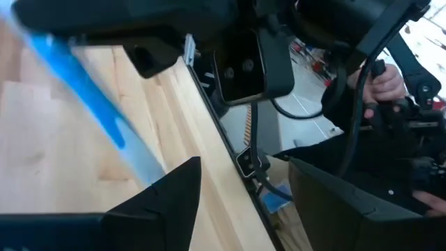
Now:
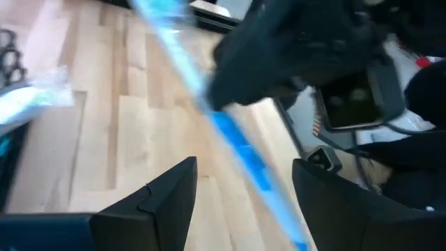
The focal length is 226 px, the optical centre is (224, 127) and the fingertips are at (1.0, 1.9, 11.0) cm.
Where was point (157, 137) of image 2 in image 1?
[58, 134]
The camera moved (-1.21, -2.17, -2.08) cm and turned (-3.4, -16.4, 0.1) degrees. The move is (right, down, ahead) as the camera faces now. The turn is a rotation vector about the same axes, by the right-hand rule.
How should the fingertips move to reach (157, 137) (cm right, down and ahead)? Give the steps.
Same point in image 1: (58, 134)
Lens distortion: small
With the camera's turn undone = (58, 134) rotated by (3.4, 16.4, -0.1) degrees = (142, 121)
Parallax in y = 121 - 137 = -16 px
Pixels from centre = 121 - 127 = -6 px
Depth = (focal length * move down - pixels from centre * move ahead) / parallax = (226 * (-2.17) - (-6) * (-2.08)) / (-16) = (-490.42 - 12.48) / (-16) = -502.9 / (-16) = 31.4 cm
Right of the camera = (x - centre x) * depth / focal length = (157 - 224) * 31.4 / 226 = -9.3 cm
Down from the camera = (y - centre y) * depth / focal length = (137 - 127) * 31.4 / 226 = 1.4 cm
Offset = (right, down, depth) - fingertips = (-9.3, 1.4, 31.4) - (1.0, 1.9, 11.0) = (-10.3, -0.5, 20.4) cm
If I closed now, would that point be between the fingertips? no
